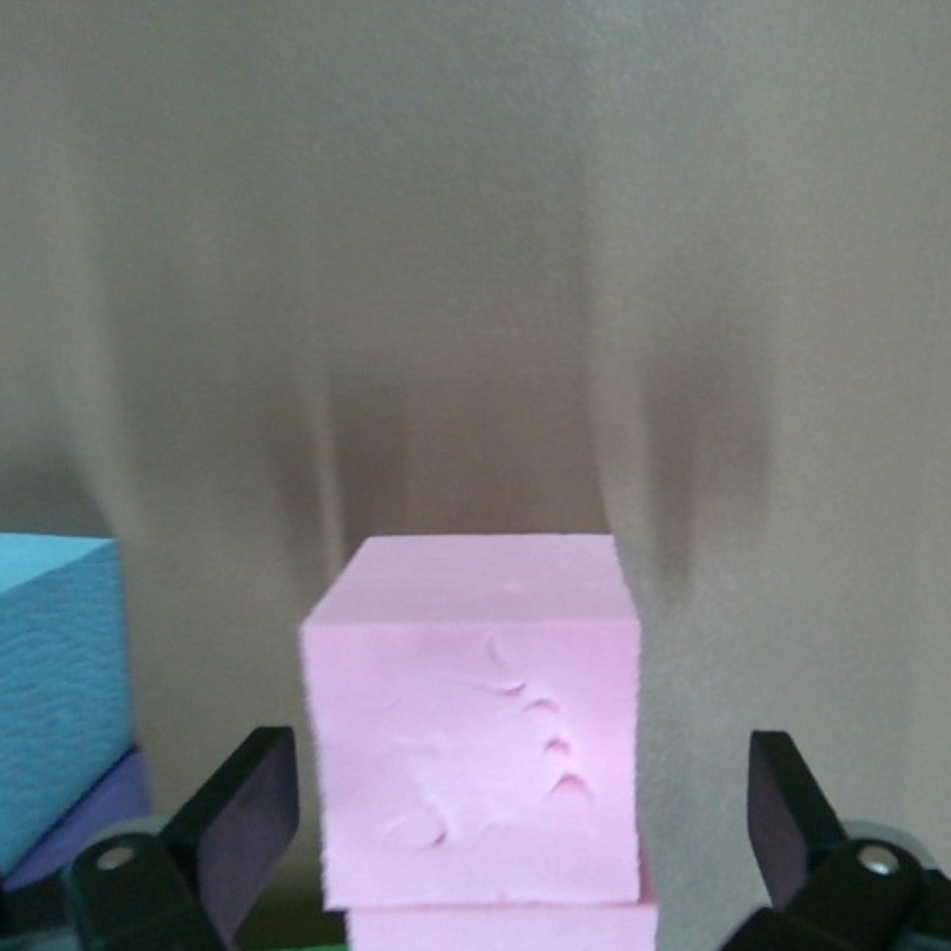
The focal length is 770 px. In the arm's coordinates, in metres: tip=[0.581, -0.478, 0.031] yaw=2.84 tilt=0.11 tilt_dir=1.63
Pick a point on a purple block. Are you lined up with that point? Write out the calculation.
Purple block: pixel (117, 797)
Spot straight below the gripper: (522, 774)
Error right in the image: about -0.105 m
Error up in the image: about -0.023 m
Image right, in the arm's axes = (cos(yaw), sin(yaw)) = (cos(2.84), sin(2.84)) = (-0.955, 0.297)
Image up, in the arm's axes = (-sin(yaw), cos(yaw)) = (-0.297, -0.955)
Move = error right * image right + error up * image up = -0.105 * (-0.955, 0.297) + (-0.023) * (-0.297, -0.955) = (0.107, -0.009) m
Target = tip + move = (0.581, -0.478) + (0.107, -0.009) = (0.688, -0.487) m
Length of the move = sqrt(0.107^2 + (-0.009)^2) = 0.107 m
Lined up (within 0.02 m)? 0.107 >= 0.02, so no
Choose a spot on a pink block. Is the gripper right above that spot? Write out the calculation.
Pink block: pixel (474, 658)
Spot straight below the gripper: (522, 774)
Error right in the image: about -0.006 m
Error up in the image: about 0.037 m
Image right, in the arm's axes = (cos(yaw), sin(yaw)) = (cos(2.84), sin(2.84)) = (-0.955, 0.297)
Image up, in the arm's axes = (-sin(yaw), cos(yaw)) = (-0.297, -0.955)
Move = error right * image right + error up * image up = -0.006 * (-0.955, 0.297) + 0.037 * (-0.297, -0.955) = (-0.005, -0.037) m
Target = tip + move = (0.581, -0.478) + (-0.005, -0.037) = (0.576, -0.515) m
Length of the move = sqrt((-0.005)^2 + (-0.037)^2) = 0.037 m
Lined up (within 0.02 m)? 0.037 >= 0.02, so no
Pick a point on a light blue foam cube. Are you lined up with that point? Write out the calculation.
Light blue foam cube: pixel (30, 664)
Spot straight below the gripper: (522, 774)
Error right in the image: about -0.106 m
Error up in the image: about 0.024 m
Image right, in the arm's axes = (cos(yaw), sin(yaw)) = (cos(2.84), sin(2.84)) = (-0.955, 0.297)
Image up, in the arm's axes = (-sin(yaw), cos(yaw)) = (-0.297, -0.955)
Move = error right * image right + error up * image up = -0.106 * (-0.955, 0.297) + 0.024 * (-0.297, -0.955) = (0.094, -0.054) m
Target = tip + move = (0.581, -0.478) + (0.094, -0.054) = (0.675, -0.532) m
Length of the move = sqrt(0.094^2 + (-0.054)^2) = 0.108 m
Lined up (within 0.02 m)? 0.108 >= 0.02, so no
